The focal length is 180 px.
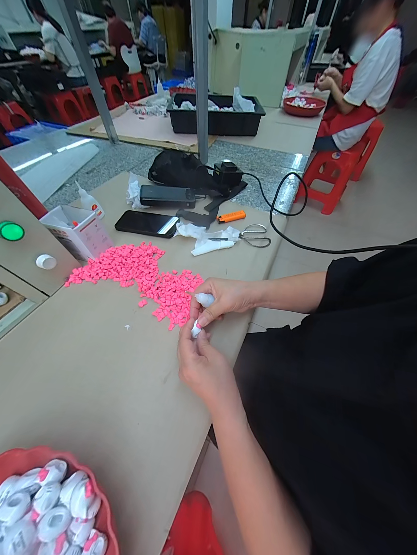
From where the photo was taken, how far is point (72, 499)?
17.5cm

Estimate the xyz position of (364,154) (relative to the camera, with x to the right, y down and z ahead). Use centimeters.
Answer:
(170.0, -135.0, 193.1)

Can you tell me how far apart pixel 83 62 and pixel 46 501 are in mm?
1162

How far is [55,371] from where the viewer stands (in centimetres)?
28.7

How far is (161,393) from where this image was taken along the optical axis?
0.889ft

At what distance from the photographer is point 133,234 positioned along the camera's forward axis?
0.470 metres

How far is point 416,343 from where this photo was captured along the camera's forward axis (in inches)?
6.23

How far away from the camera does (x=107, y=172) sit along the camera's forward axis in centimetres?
66.6

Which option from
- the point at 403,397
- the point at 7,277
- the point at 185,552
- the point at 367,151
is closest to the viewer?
the point at 403,397

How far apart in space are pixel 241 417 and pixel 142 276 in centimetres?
29.8

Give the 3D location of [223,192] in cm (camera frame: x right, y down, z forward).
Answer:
(4.7, -27.6, 57.1)

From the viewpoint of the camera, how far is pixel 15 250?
0.940 feet

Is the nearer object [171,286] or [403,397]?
[403,397]

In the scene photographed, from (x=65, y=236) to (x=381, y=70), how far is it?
1940 millimetres

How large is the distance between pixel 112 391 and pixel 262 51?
1842 millimetres

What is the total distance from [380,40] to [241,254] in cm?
176.8

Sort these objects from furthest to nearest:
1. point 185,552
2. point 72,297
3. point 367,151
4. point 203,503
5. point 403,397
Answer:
point 367,151
point 203,503
point 185,552
point 72,297
point 403,397

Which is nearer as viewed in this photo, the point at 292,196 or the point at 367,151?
the point at 292,196

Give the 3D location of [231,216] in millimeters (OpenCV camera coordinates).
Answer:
(65, -169, 492)

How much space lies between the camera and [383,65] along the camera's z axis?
1.068 m

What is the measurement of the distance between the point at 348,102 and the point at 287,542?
2024 mm

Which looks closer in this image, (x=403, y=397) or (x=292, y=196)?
(x=403, y=397)

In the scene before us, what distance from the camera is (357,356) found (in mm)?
189
